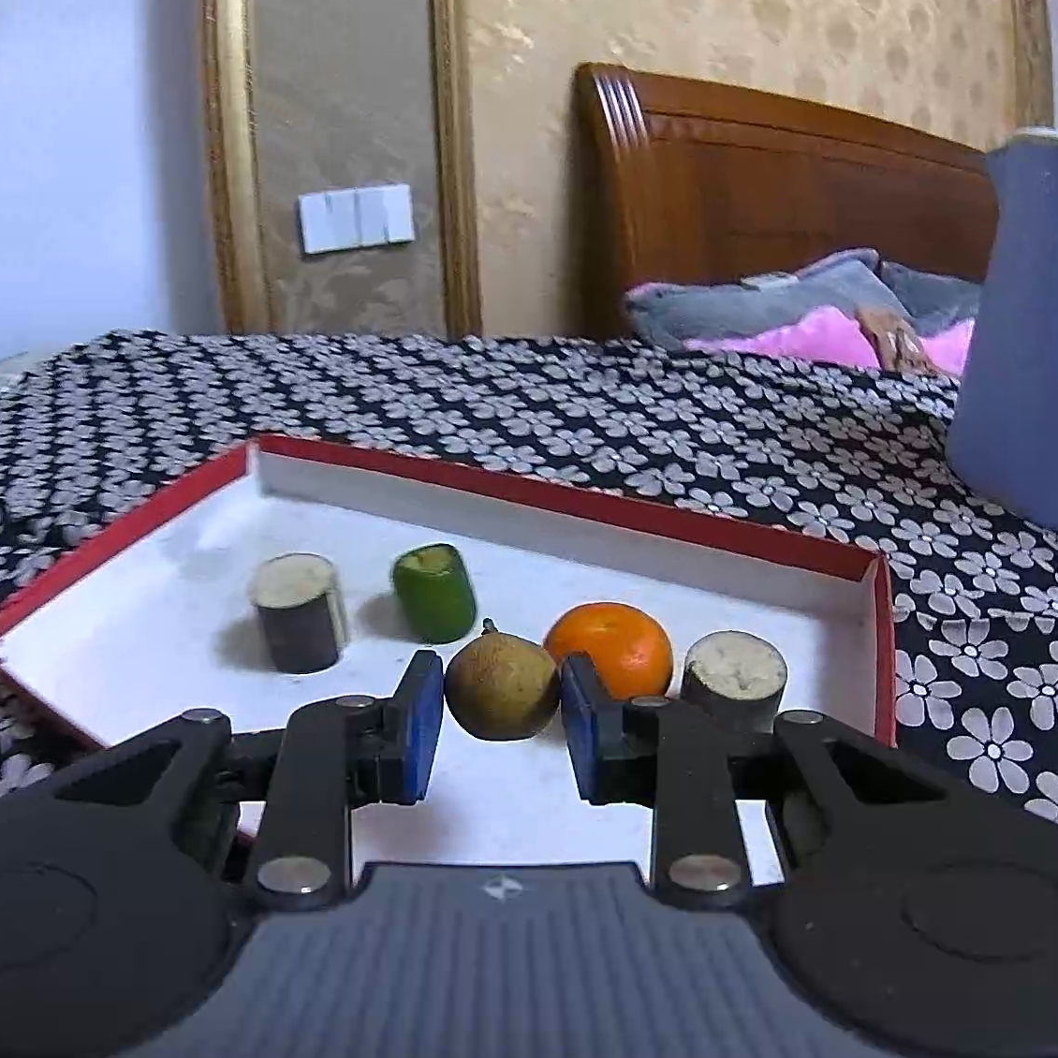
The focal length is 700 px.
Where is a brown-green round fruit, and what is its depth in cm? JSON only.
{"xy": [502, 687], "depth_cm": 13.4}
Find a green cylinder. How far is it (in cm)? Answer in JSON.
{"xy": [433, 591], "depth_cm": 25.9}
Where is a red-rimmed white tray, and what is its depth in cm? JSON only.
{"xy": [114, 552], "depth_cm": 28.9}
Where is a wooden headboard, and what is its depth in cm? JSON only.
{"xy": [771, 195], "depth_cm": 122.5}
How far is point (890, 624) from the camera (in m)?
0.210
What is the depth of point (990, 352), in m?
0.346
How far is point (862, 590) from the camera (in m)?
0.249
